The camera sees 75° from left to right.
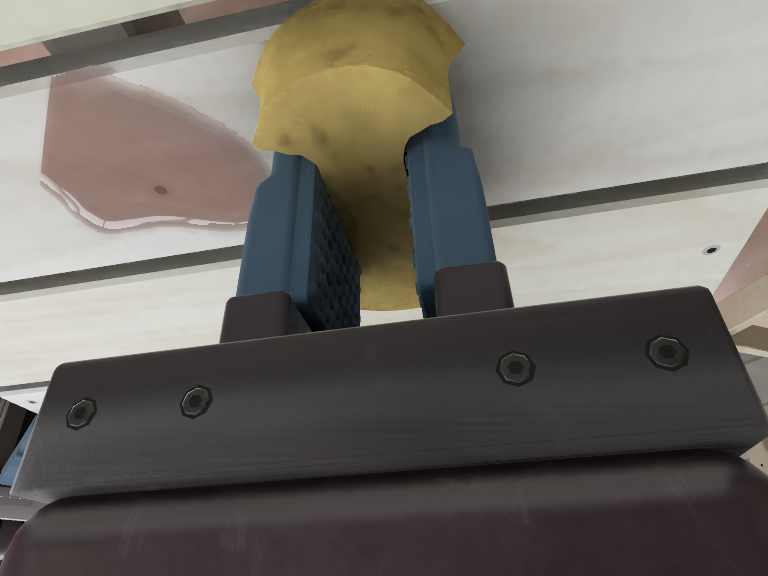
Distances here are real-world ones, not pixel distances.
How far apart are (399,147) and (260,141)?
0.087ft

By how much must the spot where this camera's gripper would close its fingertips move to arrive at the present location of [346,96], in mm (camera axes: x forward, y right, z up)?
(-38, -5, 1)

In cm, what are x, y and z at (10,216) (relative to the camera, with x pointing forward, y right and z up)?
(15.2, -11.3, 2.2)

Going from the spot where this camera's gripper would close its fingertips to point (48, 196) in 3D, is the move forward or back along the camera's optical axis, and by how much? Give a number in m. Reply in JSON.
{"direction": "forward", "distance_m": 0.019}

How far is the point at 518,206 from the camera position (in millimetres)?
164

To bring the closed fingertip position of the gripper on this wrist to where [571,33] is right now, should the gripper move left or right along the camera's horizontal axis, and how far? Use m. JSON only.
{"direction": "right", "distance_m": 0.042}

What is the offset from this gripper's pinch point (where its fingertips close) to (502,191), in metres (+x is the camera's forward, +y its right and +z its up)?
(0.022, 0.037, -0.004)

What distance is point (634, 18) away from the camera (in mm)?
108

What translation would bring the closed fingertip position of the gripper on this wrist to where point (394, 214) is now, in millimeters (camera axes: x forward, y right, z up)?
(-14, 4, -16)

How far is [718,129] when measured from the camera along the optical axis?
0.436ft

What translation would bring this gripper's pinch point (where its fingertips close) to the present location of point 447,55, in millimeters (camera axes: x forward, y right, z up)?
(-28, 14, 13)

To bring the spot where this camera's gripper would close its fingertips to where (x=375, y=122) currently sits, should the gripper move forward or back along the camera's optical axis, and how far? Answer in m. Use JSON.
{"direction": "back", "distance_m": 0.034}

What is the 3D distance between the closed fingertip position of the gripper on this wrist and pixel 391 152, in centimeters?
3.0

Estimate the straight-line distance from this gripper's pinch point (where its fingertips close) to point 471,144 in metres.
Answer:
0.026

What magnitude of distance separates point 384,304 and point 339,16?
7.6cm

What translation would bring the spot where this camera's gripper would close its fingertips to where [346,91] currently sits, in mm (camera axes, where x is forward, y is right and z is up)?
(-39, -5, 2)

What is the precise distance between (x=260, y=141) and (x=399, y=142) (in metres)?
0.026

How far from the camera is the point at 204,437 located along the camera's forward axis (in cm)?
6.6

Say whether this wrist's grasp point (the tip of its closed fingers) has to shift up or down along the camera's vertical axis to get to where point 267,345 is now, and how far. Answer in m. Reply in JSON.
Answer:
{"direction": "down", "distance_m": 0.041}

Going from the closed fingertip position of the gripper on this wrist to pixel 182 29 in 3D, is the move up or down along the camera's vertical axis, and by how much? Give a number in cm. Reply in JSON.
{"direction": "up", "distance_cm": 2.7}
